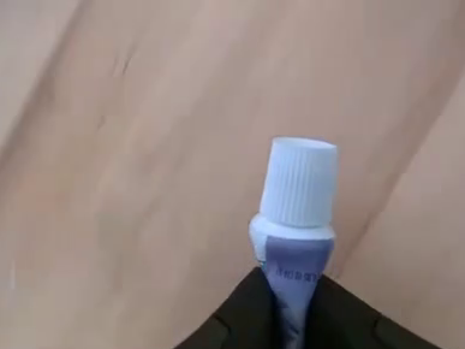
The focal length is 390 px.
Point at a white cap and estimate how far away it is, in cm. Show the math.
Position in the image: (298, 181)
Edge pixels: (266, 176), (336, 189)
Apparent size = √((336 - 266)² + (189 - 176)²) = 71 px
Real size ≈ 1.6 cm
Distance from the camera = focal length × real size / apparent size = 390 × 1.6 / 71 = 8.8 cm
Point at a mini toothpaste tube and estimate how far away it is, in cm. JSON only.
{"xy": [291, 267], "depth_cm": 8.6}
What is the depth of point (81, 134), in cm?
14.2
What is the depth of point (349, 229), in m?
0.125
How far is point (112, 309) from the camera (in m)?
0.139
